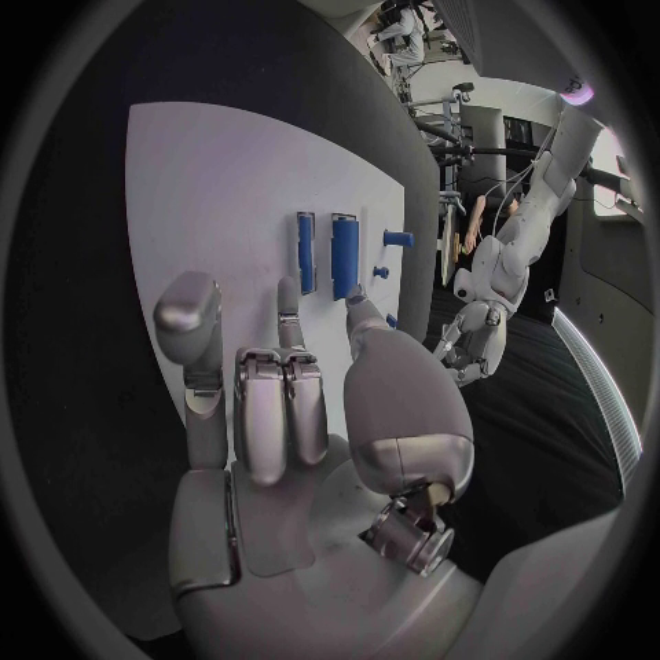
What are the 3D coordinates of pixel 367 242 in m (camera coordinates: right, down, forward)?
(0.053, -0.089, 0.222)

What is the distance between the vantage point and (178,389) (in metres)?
0.097

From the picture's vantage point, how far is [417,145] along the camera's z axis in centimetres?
33.4

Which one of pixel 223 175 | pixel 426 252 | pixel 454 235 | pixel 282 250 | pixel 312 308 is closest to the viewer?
pixel 223 175

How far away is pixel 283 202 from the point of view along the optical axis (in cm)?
13.2

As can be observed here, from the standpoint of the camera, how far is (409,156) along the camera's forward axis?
1.005ft

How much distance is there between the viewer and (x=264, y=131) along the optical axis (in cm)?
10.4

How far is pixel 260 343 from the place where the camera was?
144 millimetres

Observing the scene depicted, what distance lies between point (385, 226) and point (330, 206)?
0.124 m

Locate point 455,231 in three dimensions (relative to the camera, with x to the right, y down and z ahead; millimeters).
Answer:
(1277, -772, 1454)

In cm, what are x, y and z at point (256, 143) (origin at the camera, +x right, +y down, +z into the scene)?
(-5.1, -10.9, 10.3)

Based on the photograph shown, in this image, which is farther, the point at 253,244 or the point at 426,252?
the point at 426,252

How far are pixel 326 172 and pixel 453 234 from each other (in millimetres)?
1738

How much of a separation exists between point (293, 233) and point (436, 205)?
2.171 feet

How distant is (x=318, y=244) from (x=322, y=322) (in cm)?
6.6

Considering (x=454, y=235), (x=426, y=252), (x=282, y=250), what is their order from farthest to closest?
(x=454, y=235) → (x=426, y=252) → (x=282, y=250)

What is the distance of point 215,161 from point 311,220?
0.082 m

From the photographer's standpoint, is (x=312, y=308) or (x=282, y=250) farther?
(x=312, y=308)

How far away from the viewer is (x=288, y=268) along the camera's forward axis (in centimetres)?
15.0

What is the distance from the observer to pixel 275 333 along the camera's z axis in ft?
0.505

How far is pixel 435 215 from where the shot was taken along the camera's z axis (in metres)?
0.547

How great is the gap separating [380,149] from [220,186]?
0.813 feet
